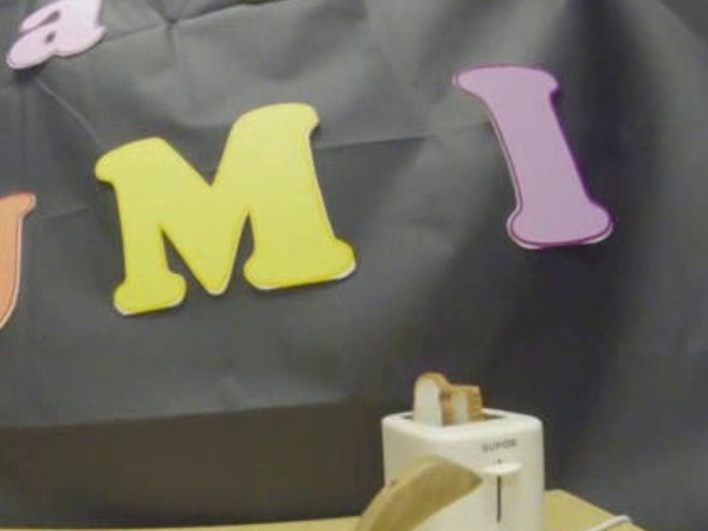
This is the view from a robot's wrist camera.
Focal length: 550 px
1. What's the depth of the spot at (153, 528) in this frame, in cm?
Close to 68.4 cm.
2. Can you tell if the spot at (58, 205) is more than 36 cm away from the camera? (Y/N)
Y
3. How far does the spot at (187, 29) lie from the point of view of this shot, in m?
Approximately 0.879 m.
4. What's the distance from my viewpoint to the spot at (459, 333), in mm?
712 mm from the camera.
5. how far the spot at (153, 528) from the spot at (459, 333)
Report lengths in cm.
They're about 54.1 cm apart.
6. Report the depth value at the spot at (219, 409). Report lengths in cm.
The depth is 70.7 cm.
